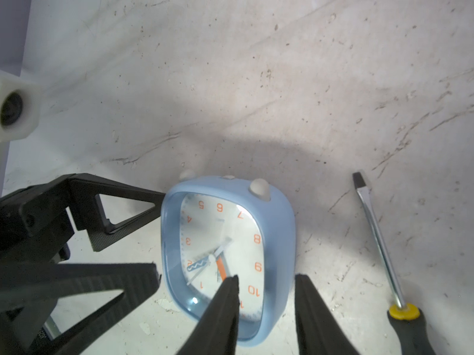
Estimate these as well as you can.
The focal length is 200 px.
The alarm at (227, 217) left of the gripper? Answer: yes
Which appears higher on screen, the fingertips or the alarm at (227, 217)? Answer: the alarm at (227, 217)
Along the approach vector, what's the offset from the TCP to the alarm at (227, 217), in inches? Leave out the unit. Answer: 1.6
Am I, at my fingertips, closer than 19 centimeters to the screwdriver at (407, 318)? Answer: yes
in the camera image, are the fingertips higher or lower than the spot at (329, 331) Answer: higher
